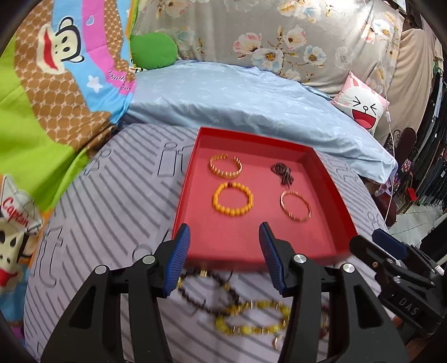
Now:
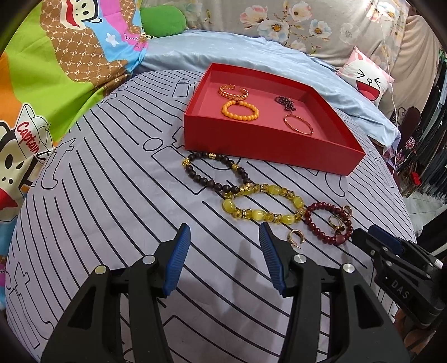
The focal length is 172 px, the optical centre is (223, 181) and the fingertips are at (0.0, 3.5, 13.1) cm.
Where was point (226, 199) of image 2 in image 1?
[218, 321]
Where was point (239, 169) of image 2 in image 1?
[230, 290]
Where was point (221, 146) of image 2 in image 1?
[212, 261]
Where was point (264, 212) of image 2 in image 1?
[253, 326]
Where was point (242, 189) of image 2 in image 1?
[233, 309]
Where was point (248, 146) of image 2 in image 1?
[240, 261]
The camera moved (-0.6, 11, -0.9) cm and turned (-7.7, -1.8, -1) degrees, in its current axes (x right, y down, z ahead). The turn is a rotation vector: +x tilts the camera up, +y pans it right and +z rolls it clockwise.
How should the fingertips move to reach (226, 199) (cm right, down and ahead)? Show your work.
In image 1: (218, 321)
Lens distortion: too large to triangulate
Estimated depth ≈ 16.3 cm
Right of the camera = (x - centre x) × depth / focal length = (226 - 223) × 16.3 / 172 = 0.3 cm
Down from the camera = (y - centre y) × depth / focal length = (199 - 181) × 16.3 / 172 = 1.7 cm
From the fingertips = (right, down, depth) - fingertips = (0.3, 1.7, 16.3) - (0.0, 3.5, 13.1) = (0.3, -1.8, 3.2) cm
If I closed now, would that point be between the fingertips? no
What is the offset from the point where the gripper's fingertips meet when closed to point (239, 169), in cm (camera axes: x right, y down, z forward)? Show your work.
In image 1: (230, 290)
Lens distortion: too large to triangulate
Estimated depth ≈ 18.5 cm
Right of the camera = (x - centre x) × depth / focal length = (239 - 223) × 18.5 / 172 = 1.7 cm
Down from the camera = (y - centre y) × depth / focal length = (169 - 181) × 18.5 / 172 = -1.3 cm
From the fingertips = (right, down, depth) - fingertips = (1.7, -1.3, 18.5) - (0.0, 3.5, 13.1) = (1.7, -4.8, 5.4) cm
If I closed now, would that point be between the fingertips? no
